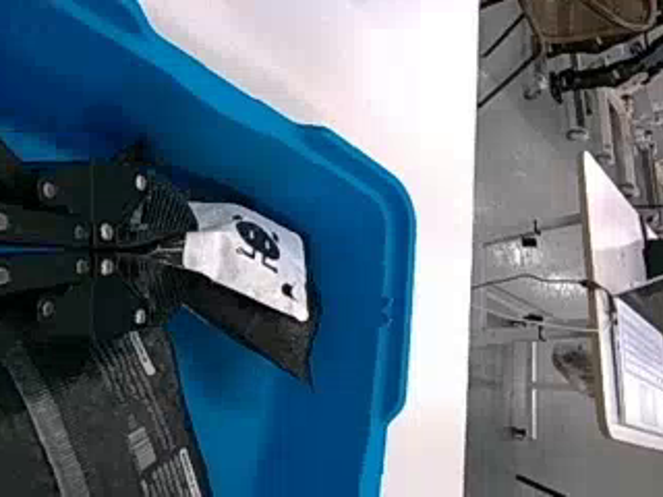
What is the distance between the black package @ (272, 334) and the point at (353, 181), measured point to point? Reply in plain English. They're about 87 millimeters apart.
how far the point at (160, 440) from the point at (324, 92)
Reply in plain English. Somewhere around 252 millimeters.
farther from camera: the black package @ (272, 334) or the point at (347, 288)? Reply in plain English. The point at (347, 288), I'd say.
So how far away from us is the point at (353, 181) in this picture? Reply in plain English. That's 230 millimeters.
